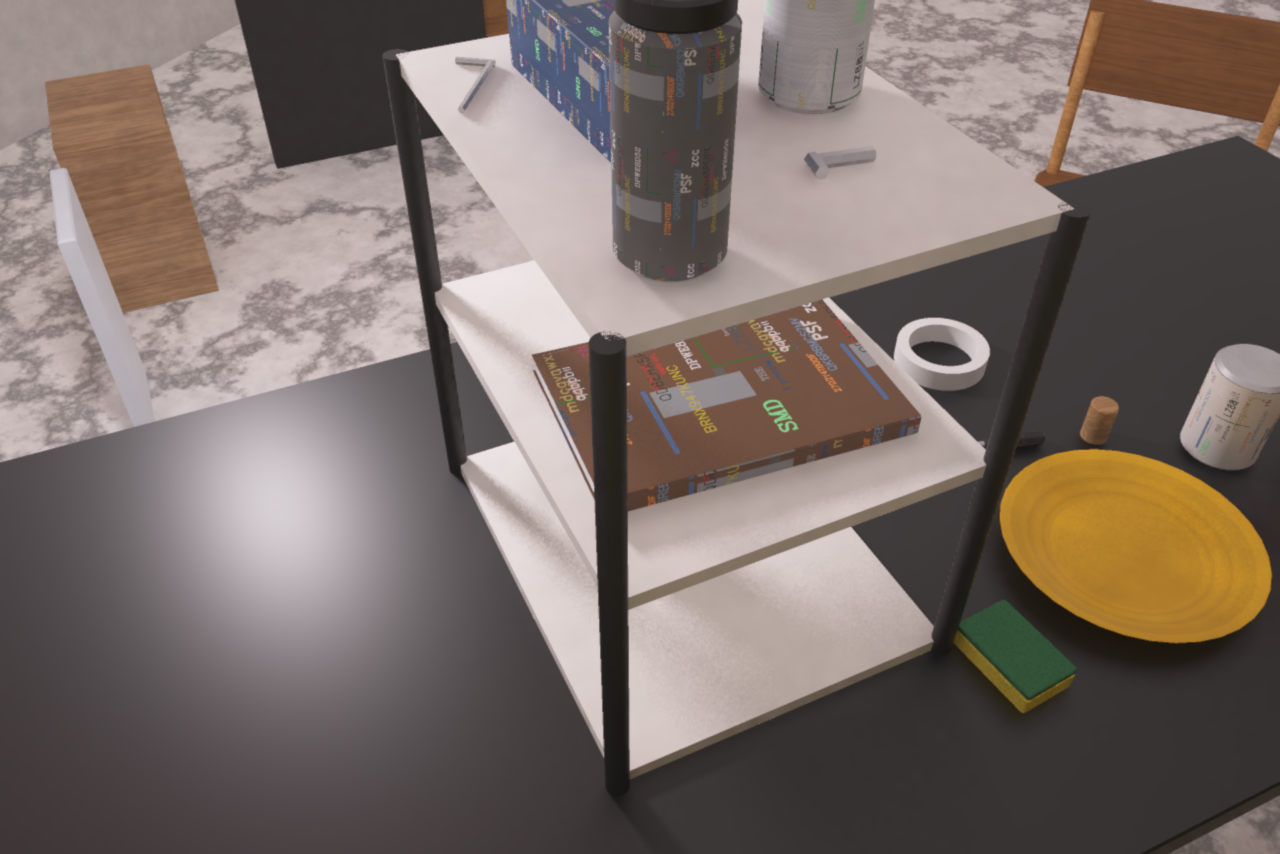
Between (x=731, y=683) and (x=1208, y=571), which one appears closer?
(x=731, y=683)

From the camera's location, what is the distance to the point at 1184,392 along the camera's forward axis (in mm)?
1194

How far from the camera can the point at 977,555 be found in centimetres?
84.9

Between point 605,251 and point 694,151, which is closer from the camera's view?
point 694,151

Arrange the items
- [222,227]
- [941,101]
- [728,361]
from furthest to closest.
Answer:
[941,101]
[222,227]
[728,361]

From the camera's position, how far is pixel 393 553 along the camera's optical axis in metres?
1.02

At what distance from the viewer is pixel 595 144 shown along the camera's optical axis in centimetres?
70.4

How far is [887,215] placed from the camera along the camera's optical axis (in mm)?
647

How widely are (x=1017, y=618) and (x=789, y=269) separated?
1.569 ft

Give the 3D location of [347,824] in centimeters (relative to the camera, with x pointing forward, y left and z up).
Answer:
(82.0, 22.0, -29.8)

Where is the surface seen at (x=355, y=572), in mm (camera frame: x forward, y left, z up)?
(1002, 261, -133)

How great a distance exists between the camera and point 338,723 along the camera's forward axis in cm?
88.5

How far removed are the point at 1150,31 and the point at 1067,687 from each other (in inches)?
69.37

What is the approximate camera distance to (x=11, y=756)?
2.829ft

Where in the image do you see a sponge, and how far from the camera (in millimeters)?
[1014, 655], 905 millimeters

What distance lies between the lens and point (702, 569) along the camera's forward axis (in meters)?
0.72

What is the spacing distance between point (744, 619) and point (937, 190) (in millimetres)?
428

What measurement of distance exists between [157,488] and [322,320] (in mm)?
1782
